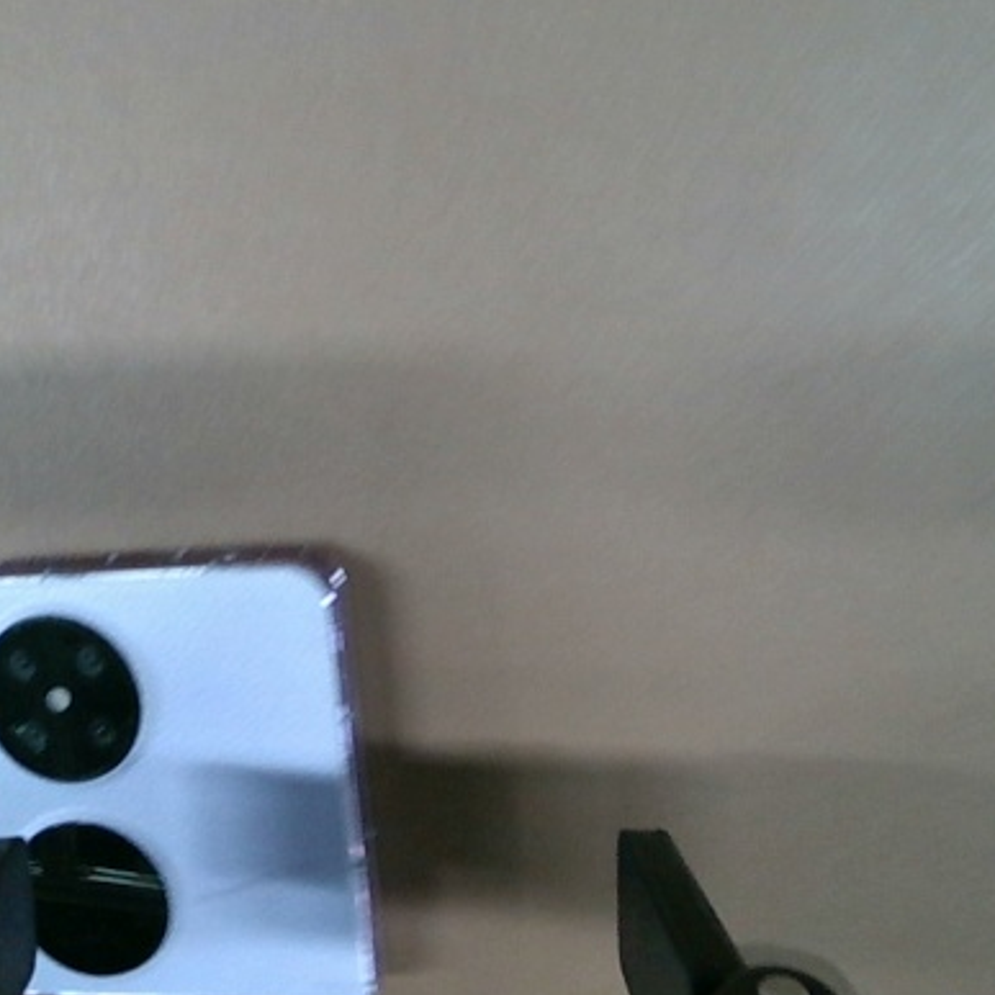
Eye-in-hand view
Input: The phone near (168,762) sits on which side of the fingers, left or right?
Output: left
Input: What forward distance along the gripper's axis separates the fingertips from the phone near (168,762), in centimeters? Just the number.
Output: 0.8
